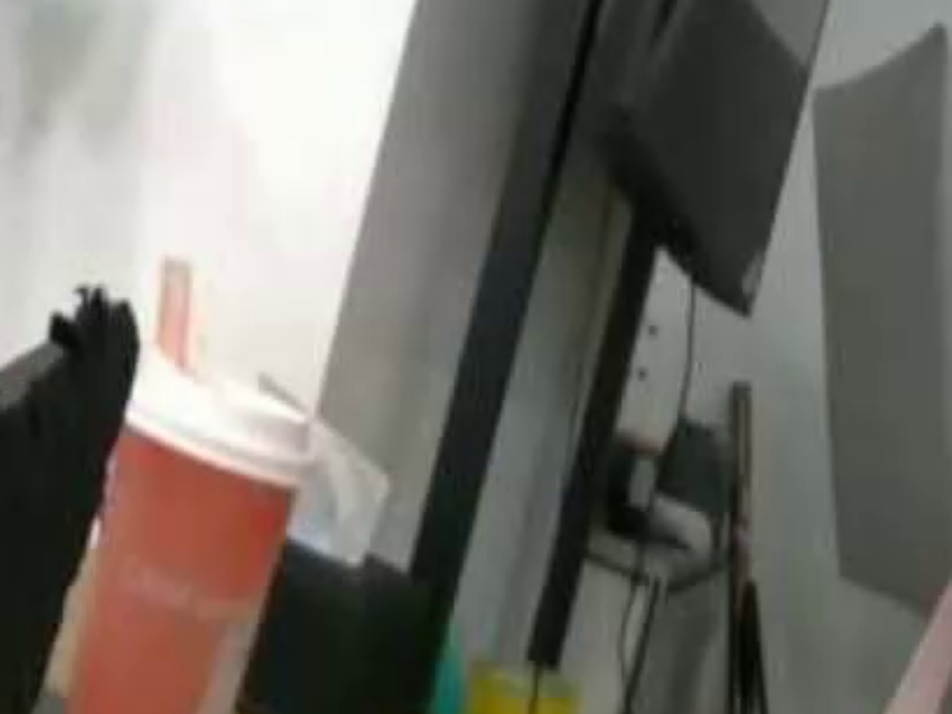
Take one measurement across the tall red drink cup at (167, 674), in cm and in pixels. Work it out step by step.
Actual size ≈ 6.6 cm
Endpoints: (76, 646), (236, 695)
Apparent size = sqrt((236 - 76)^2 + (695 - 646)^2) = 167 px
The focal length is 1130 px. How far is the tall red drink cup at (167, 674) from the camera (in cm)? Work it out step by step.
Distance = focal length * actual size / apparent size = 1130 * 6.6 / 167 = 44.7 cm
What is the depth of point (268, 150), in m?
0.987
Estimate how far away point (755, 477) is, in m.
2.866
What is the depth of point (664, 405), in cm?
281.8
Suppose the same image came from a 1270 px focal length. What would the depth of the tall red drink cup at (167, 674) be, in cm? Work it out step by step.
Distance = focal length * actual size / apparent size = 1270 * 6.6 / 167 = 50.2 cm
